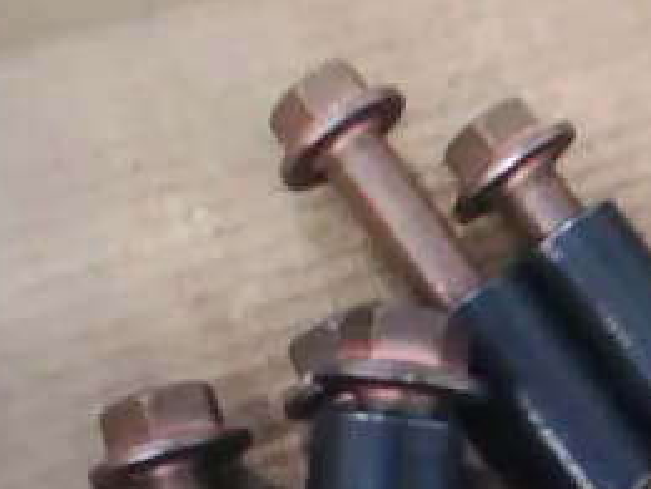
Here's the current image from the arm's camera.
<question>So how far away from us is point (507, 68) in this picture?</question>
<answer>~20.1 centimeters</answer>
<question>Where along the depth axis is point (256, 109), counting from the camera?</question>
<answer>~19.4 centimeters</answer>
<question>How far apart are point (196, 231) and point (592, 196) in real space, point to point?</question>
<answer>~6.2 centimeters</answer>
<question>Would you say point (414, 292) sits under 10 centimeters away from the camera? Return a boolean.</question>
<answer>false</answer>
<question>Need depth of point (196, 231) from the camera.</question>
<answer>~18.6 centimeters</answer>
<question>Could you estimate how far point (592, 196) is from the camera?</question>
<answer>~19.4 centimeters</answer>
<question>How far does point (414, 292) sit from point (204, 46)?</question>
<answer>~5.4 centimeters</answer>
